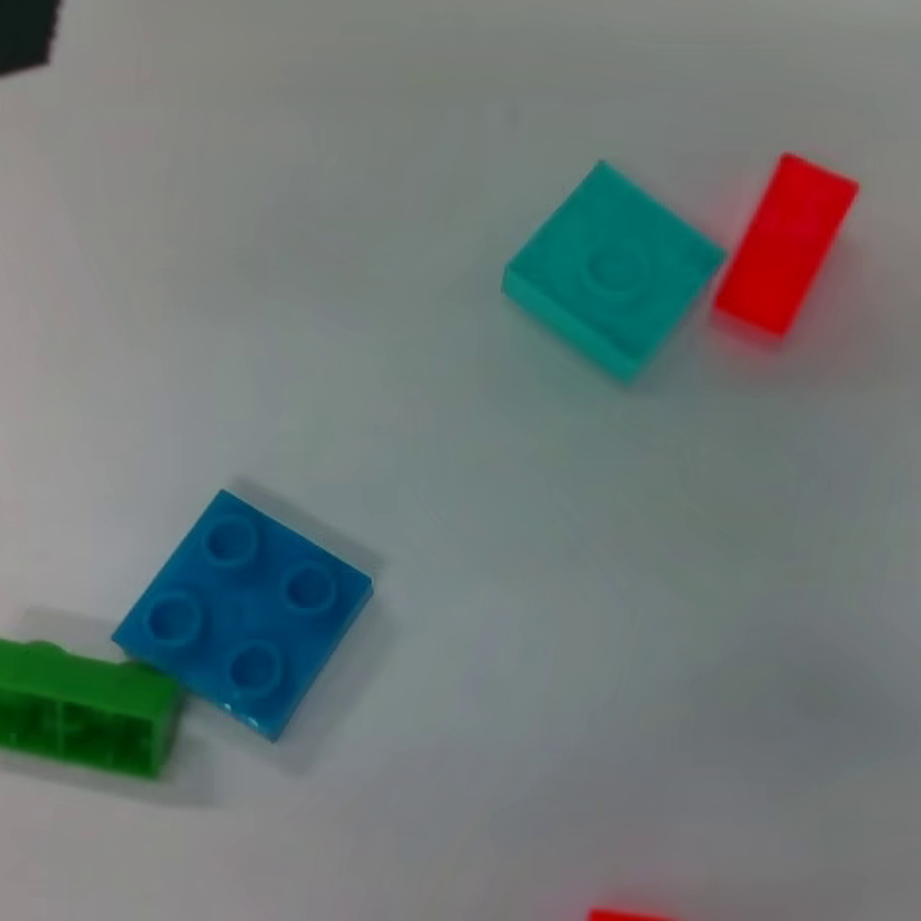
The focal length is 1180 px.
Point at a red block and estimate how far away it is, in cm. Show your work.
Pixel: (790, 243)
Edges: (745, 328), (822, 167)
Span in pixels = sqrt((822 - 745)**2 + (328 - 167)**2) = 178 px
True span ~ 3.2 cm
Depth = focal length * true span / span in pixels = 1180 * 3.2 / 178 = 21.2 cm
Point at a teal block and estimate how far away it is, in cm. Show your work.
Pixel: (614, 270)
Edges: (561, 337), (661, 204)
Span in pixels = sqrt((661 - 561)**2 + (337 - 204)**2) = 166 px
True span ~ 3.2 cm
Depth = focal length * true span / span in pixels = 1180 * 3.2 / 166 = 22.7 cm
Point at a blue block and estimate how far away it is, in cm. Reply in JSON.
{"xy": [249, 611], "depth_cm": 19.6}
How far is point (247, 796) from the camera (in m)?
0.20
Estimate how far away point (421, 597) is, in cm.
21.0
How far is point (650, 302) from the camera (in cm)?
22.2
